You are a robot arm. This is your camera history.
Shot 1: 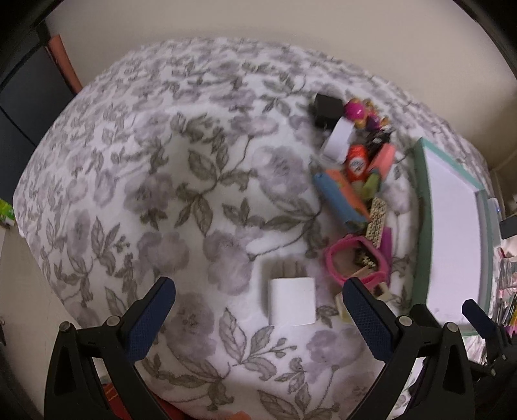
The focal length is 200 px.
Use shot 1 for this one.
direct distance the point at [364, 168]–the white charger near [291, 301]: 172 mm
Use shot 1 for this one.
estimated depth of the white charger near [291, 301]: 158 mm
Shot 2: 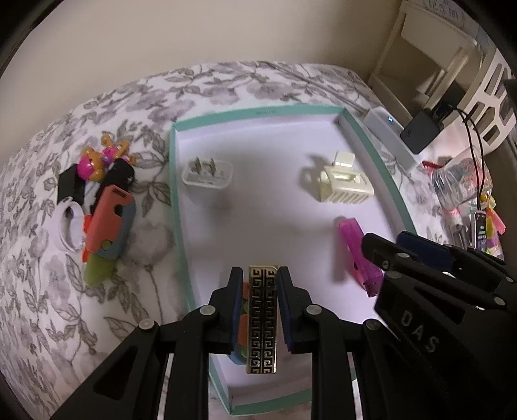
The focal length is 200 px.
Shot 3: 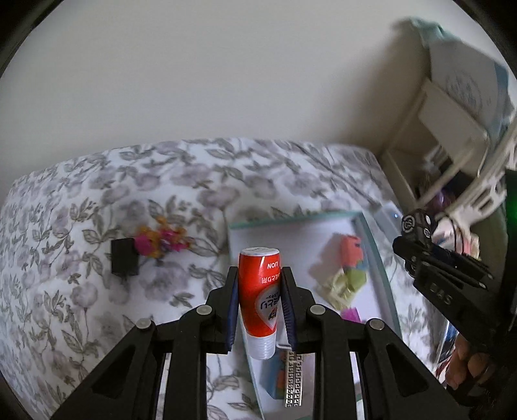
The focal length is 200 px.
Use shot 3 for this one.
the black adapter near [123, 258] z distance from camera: 234 mm
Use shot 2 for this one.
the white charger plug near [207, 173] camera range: 156 mm
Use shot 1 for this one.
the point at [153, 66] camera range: 328 mm
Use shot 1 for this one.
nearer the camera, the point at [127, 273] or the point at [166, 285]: the point at [166, 285]
